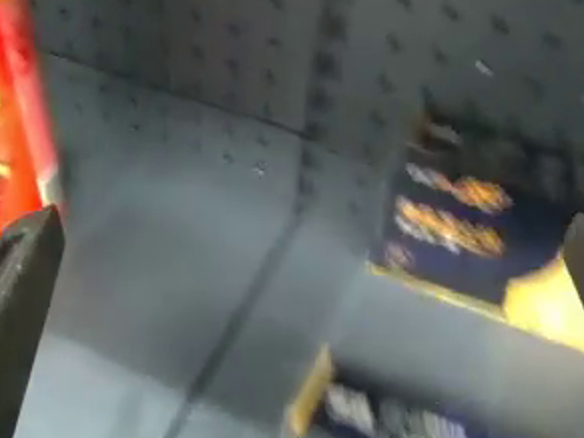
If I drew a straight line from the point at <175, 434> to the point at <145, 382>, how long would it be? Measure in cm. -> Around 3.8 cm.
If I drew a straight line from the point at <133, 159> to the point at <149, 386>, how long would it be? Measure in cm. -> Around 18.4 cm.
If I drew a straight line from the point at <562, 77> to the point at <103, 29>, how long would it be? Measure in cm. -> Around 28.0 cm.
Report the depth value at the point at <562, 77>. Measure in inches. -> 13.6 in or so.
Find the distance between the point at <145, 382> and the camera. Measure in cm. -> It's 36.8 cm away.
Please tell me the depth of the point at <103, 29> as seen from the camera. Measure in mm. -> The depth is 431 mm.
